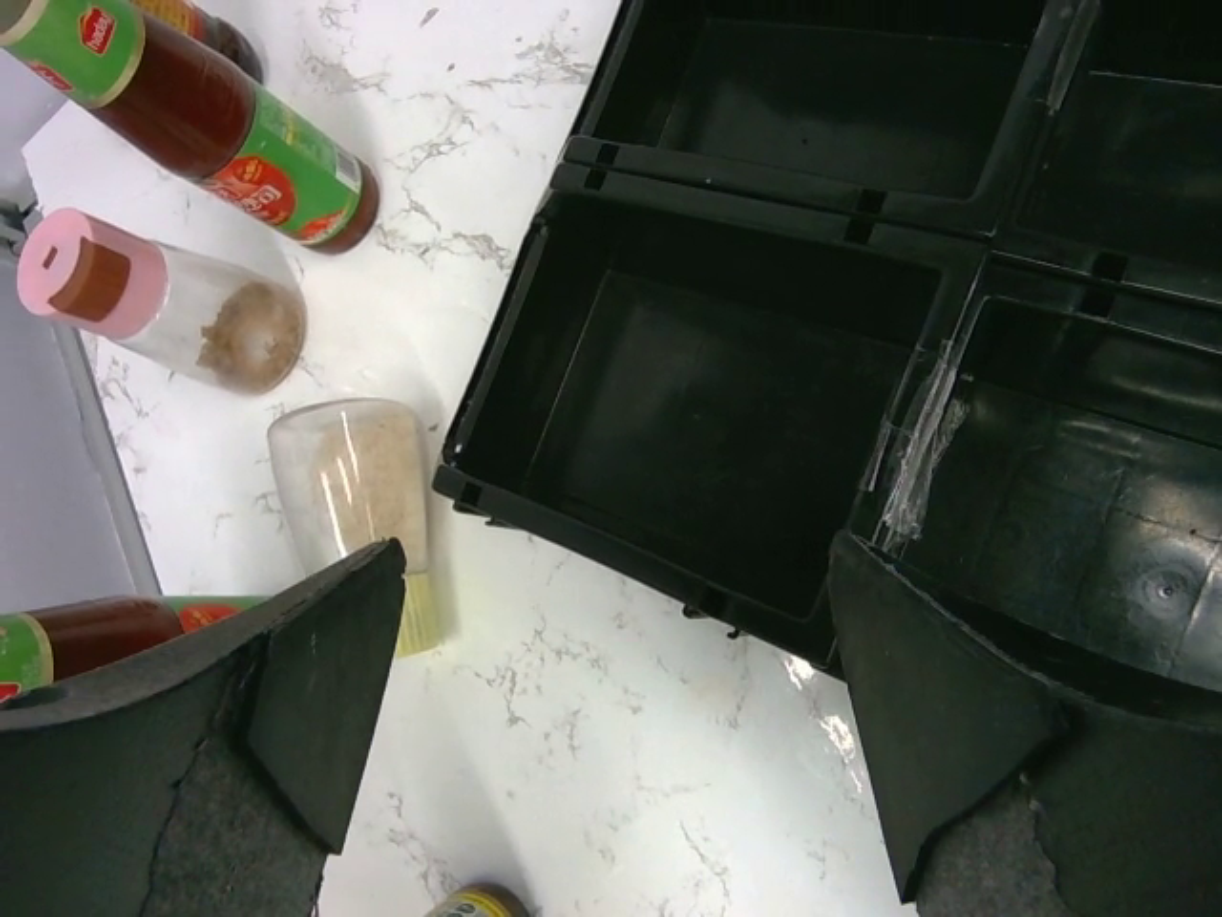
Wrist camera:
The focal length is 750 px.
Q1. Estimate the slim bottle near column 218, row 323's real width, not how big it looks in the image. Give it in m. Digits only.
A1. 0.050

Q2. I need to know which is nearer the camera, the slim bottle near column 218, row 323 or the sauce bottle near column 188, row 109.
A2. sauce bottle

